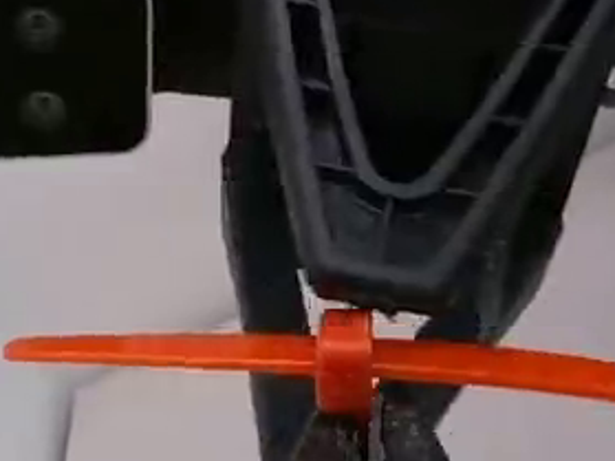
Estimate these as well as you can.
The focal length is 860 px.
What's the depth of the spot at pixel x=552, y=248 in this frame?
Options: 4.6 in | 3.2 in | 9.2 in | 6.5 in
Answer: 6.5 in
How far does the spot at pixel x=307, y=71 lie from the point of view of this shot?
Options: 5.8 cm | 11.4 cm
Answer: 11.4 cm
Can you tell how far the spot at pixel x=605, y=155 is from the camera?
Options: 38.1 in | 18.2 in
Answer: 38.1 in
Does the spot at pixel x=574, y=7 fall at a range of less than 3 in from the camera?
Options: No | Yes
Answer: No
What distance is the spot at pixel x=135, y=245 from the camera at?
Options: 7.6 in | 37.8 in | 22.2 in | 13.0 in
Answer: 37.8 in
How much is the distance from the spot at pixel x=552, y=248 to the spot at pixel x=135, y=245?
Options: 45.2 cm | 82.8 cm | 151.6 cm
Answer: 82.8 cm
